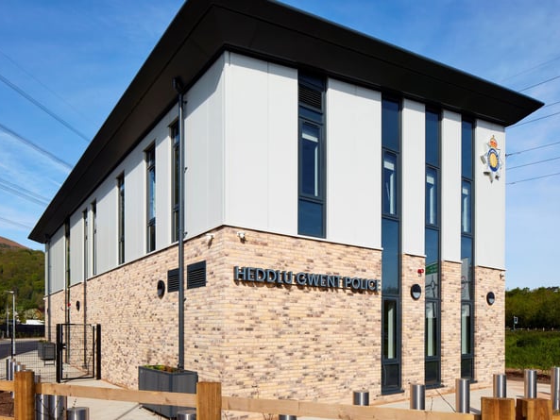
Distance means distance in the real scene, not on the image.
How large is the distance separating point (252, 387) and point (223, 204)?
411 cm

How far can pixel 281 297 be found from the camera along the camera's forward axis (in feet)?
40.1

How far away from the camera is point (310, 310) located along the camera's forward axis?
12753 millimetres

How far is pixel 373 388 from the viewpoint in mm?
13822

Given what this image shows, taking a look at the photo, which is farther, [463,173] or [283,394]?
[463,173]

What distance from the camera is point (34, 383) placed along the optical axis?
24.4 ft

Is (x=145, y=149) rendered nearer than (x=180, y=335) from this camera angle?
No

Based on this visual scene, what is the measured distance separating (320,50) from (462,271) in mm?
8862

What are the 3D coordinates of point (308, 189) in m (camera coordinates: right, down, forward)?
(0.72, -0.53, 13.24)

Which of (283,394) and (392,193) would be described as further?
(392,193)

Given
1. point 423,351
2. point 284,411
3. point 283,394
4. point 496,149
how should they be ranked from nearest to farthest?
point 284,411 < point 283,394 < point 423,351 < point 496,149

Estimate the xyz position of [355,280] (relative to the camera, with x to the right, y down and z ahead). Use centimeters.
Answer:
(198, 186, 1369)

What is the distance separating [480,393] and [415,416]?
12631 millimetres

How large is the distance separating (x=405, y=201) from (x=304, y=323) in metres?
5.16

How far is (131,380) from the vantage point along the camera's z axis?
56.1 feet

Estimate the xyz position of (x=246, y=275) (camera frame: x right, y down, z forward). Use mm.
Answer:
(-740, 1459, 11671)

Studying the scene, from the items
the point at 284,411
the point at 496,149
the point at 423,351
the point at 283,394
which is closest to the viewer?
the point at 284,411

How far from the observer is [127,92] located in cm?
1584

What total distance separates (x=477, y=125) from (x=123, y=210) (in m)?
13.6

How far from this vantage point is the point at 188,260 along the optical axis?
44.5 feet

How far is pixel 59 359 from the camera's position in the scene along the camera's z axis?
724 inches

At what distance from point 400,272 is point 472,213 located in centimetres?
439

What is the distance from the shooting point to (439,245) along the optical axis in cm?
1641
